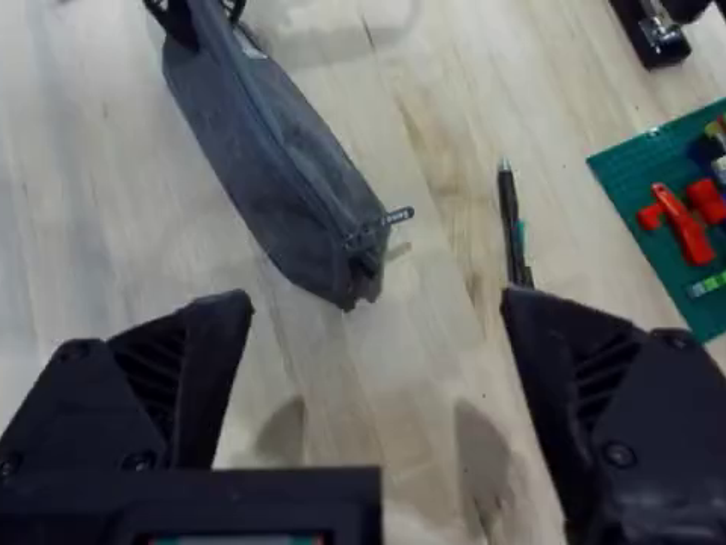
[request] Give the depth of the spot at <43, 236> relative to the camera. (Unit: cm)
[reply] 37.7
[request] How far is the spot at <705, 173> from where the picture was taken? (Unit: cm)
[reply] 42.5
[request] What's the distance from my viewpoint to the spot at <315, 329>? (Unit: cm)
[reply] 37.5
[request] Would you say the spot at <325, 208> or the spot at <105, 289> is farther from the camera?
[reply] spot at <105, 289>
[request] Is the spot at <688, 255> less than 80 cm from the camera? (yes/no)
[reply] yes
[request] Please verify whether the lens is less than 90 cm from the spot at <527, 473>. (yes/no)
[reply] yes
[request] The spot at <688, 255> and the spot at <43, 236>: distance? (Unit: cm)
[reply] 45.7
[request] dist the spot at <315, 329> to the spot at <105, 289>? (Unit: cm)
[reply] 14.2
